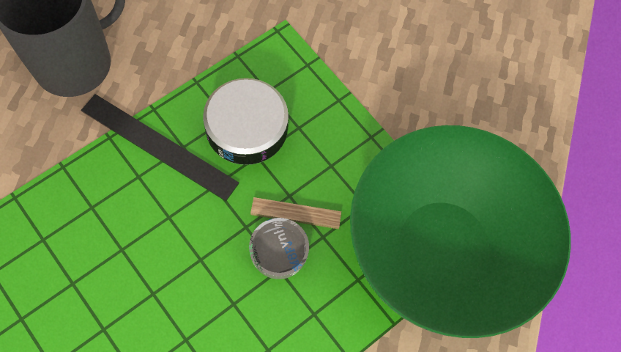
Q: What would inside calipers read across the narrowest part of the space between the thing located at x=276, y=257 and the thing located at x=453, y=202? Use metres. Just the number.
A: 0.050
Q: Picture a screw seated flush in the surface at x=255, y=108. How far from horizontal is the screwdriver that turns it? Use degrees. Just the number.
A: 90
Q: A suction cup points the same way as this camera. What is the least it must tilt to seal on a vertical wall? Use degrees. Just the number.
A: 68
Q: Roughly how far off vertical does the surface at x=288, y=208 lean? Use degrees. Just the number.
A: 90
